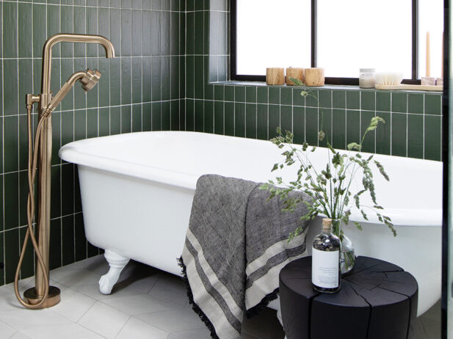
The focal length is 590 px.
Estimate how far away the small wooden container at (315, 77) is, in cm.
329.7
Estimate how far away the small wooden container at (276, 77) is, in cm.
346.3
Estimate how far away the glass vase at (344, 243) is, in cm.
177.1
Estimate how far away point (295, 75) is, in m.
3.389
